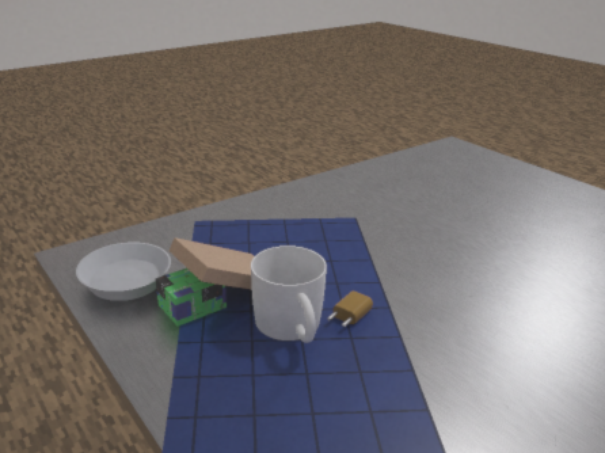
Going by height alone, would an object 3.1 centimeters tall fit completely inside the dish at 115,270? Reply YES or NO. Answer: NO
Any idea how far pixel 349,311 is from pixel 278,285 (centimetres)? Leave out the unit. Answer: 10.4
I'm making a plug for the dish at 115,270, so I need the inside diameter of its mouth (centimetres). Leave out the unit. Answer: 11.3
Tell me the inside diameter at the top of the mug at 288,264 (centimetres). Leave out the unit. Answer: 7.9
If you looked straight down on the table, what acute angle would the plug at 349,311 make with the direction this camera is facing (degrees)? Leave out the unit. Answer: 35
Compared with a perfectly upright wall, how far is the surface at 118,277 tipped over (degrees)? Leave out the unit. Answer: 90
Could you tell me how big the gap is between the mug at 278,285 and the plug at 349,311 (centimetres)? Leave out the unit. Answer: 0.8
